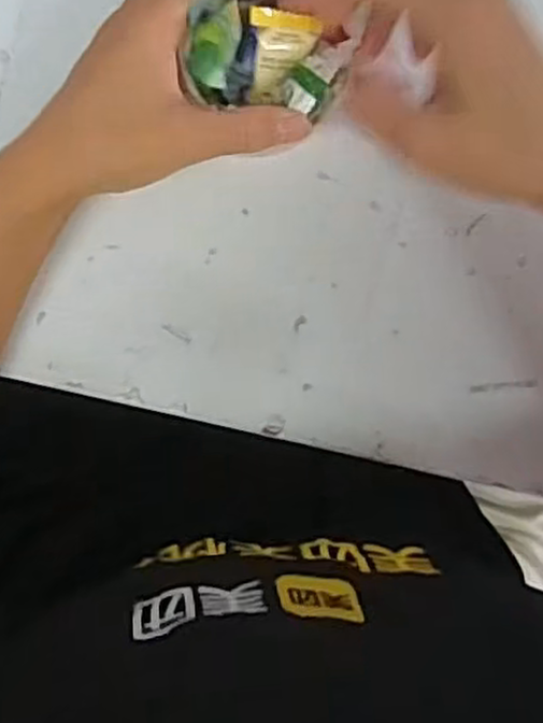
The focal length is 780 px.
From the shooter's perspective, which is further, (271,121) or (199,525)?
(199,525)

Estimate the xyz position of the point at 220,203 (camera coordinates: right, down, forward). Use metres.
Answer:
(-0.026, -0.081, 0.393)

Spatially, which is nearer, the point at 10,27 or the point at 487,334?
the point at 10,27

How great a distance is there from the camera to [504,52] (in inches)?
10.86

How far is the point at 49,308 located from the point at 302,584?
0.18 metres

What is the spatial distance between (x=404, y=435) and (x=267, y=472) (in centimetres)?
11.9

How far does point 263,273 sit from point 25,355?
0.410 ft

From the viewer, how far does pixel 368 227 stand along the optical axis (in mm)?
409

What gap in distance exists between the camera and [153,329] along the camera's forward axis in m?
0.39

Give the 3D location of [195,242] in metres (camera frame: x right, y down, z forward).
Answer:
(-0.039, -0.061, 0.394)

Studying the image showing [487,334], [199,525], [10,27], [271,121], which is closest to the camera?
[271,121]

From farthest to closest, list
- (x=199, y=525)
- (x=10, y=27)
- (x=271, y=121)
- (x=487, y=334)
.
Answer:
1. (x=199, y=525)
2. (x=487, y=334)
3. (x=10, y=27)
4. (x=271, y=121)

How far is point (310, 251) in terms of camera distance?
402mm

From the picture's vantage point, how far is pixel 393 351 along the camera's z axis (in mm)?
414

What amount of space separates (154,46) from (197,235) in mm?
102

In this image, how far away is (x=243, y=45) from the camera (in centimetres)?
34.1

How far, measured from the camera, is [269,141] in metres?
0.34

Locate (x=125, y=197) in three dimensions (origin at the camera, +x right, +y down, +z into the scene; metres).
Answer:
(-0.074, -0.083, 0.386)

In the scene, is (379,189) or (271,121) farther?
(379,189)

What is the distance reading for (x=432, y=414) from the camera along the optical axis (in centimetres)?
41.9

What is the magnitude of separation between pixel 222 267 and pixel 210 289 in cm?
1.3

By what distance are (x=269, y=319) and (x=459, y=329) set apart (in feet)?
0.34

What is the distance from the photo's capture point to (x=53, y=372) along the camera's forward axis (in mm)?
386
